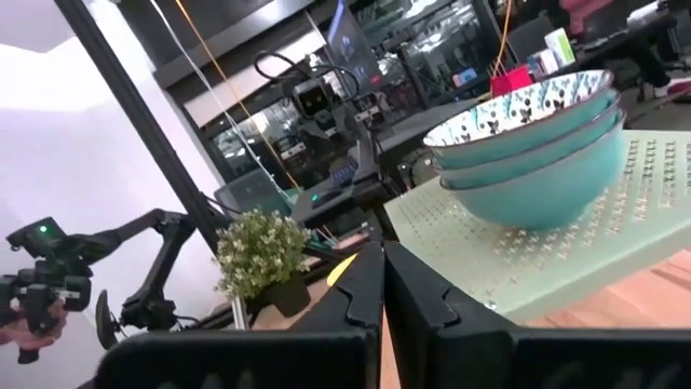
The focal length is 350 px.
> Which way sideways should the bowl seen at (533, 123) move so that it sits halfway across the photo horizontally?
left
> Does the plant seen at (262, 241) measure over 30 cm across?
no
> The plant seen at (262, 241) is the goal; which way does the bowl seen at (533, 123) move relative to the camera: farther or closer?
farther
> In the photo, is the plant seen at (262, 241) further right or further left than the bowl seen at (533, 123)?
left
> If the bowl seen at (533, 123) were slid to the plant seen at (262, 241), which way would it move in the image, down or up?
down
